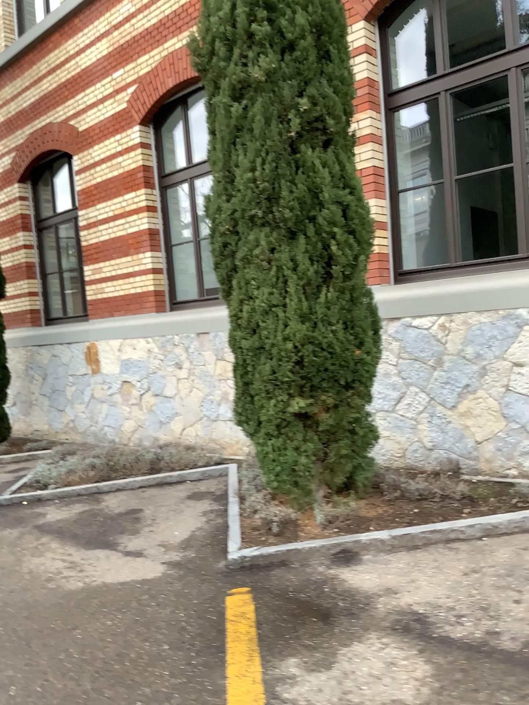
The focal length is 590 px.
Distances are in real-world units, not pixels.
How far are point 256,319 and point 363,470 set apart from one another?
4.39 feet

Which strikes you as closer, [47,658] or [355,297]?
[47,658]

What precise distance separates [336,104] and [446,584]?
9.55 ft

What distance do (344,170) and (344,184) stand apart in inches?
3.6

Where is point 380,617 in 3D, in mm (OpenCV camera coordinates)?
(560, 1304, 2809)

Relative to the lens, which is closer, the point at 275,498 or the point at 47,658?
the point at 47,658

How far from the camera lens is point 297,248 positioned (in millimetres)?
3703

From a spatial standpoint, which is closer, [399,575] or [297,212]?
[399,575]

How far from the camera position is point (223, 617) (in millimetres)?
2963

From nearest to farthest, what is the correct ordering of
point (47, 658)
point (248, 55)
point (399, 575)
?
point (47, 658), point (399, 575), point (248, 55)

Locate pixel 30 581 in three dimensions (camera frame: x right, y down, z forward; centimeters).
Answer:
(-147, 149, 370)

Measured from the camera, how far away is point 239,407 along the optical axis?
4.12 meters

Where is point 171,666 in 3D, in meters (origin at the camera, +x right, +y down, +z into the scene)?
(-0.41, 1.42, 2.58)

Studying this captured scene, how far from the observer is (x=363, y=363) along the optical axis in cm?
398

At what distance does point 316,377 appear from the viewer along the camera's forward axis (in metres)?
3.81

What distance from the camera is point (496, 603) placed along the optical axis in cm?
281

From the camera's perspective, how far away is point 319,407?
3895 millimetres

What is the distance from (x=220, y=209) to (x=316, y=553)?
7.51 feet

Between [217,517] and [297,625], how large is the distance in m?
1.76

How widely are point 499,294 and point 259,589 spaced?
281 centimetres

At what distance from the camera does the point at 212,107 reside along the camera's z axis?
3.73 metres

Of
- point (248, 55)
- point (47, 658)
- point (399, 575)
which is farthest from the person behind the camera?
point (248, 55)

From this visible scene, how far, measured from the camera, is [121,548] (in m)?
4.10
